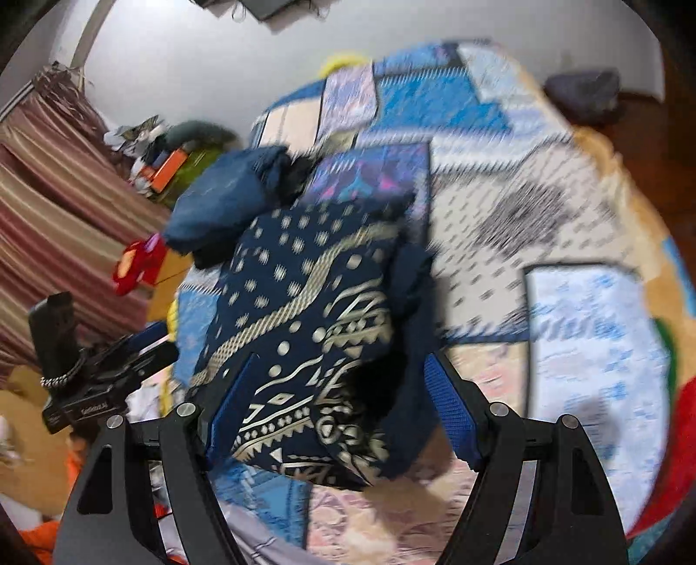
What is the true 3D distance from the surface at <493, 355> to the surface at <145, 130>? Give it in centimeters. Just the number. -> 212.1
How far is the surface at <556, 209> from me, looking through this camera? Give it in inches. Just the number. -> 6.3
